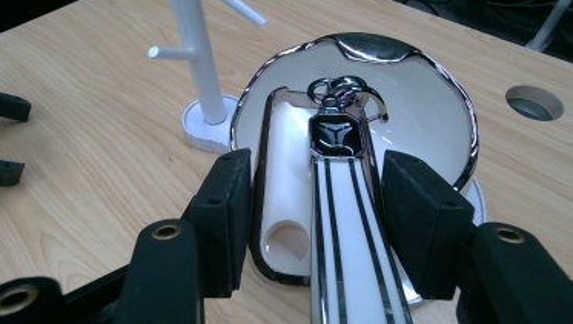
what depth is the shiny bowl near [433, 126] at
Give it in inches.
The camera is 7.5 inches from the shiny bowl near [433, 126].

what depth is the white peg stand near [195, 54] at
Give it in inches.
The camera is 9.4 inches from the white peg stand near [195, 54].

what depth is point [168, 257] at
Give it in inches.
The camera is 2.4 inches from point [168, 257].

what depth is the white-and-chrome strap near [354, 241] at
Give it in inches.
The camera is 3.0 inches from the white-and-chrome strap near [354, 241].

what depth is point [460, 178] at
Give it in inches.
The camera is 6.1 inches from point [460, 178].

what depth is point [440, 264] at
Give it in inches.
The camera is 3.0 inches from point [440, 264].

